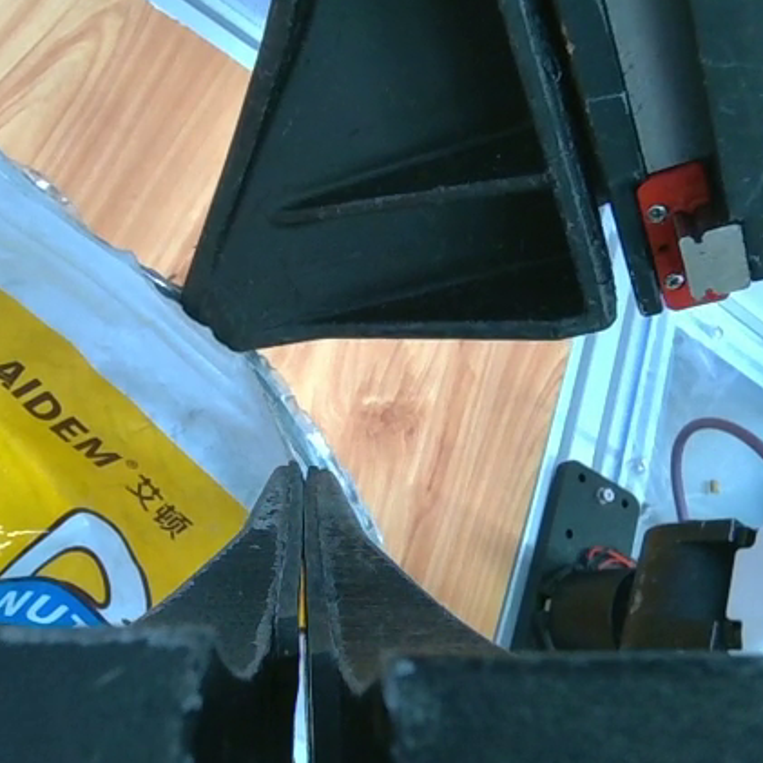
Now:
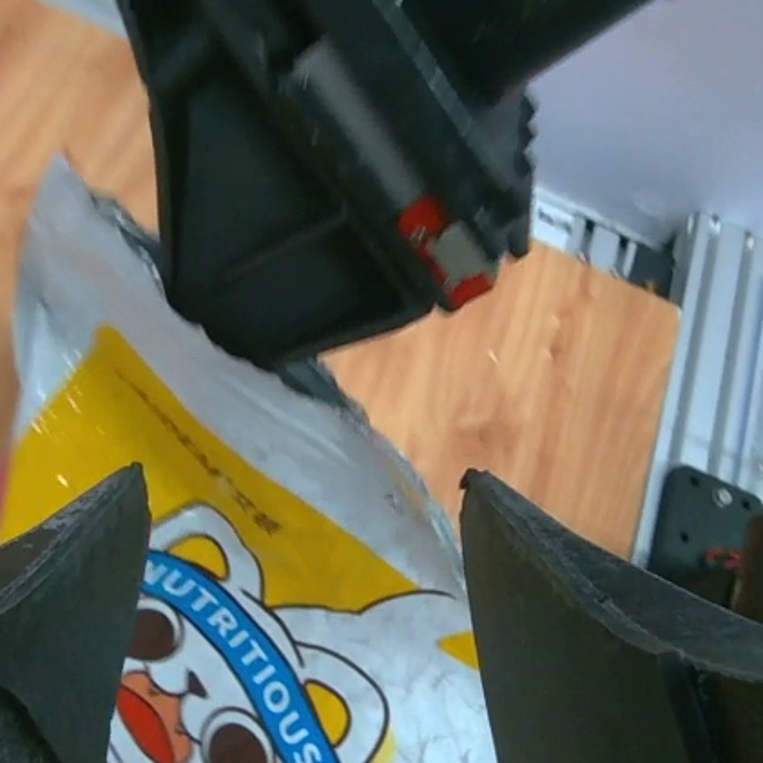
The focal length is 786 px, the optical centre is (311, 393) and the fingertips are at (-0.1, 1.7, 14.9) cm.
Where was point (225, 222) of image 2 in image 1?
[335, 135]
